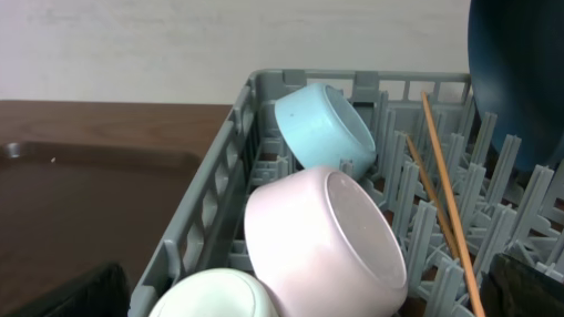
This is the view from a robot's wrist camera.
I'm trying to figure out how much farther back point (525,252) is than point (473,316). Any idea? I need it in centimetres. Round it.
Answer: 5
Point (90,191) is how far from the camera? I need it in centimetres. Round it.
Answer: 41
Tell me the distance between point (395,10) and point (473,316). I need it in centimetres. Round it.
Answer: 44
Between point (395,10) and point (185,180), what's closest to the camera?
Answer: point (185,180)
